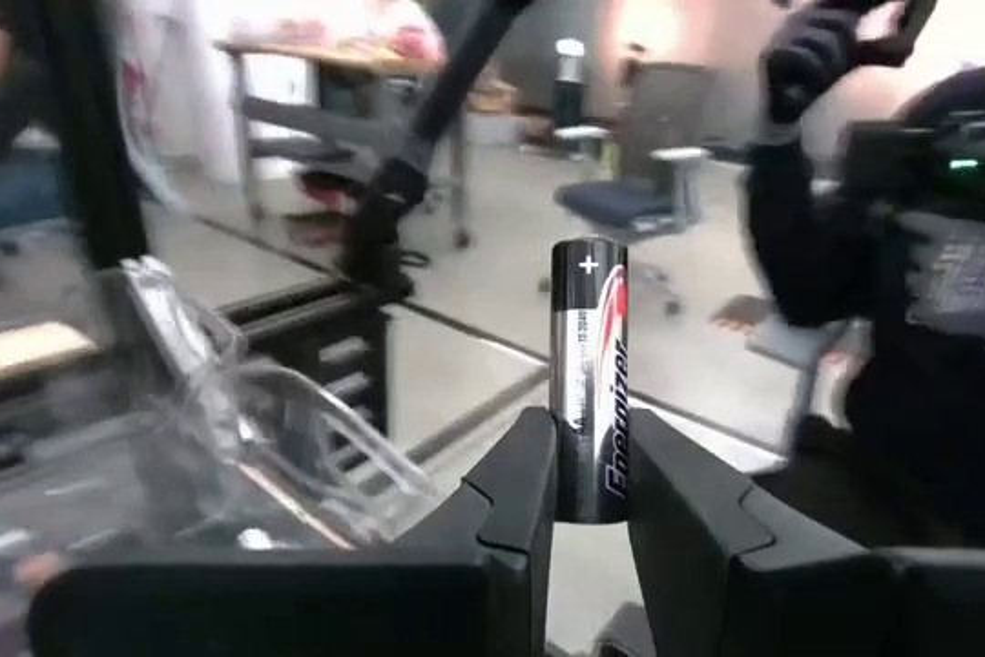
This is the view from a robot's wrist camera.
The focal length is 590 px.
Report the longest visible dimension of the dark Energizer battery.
~49 mm.
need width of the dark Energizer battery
~13 mm.
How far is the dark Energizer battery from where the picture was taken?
~101 mm.
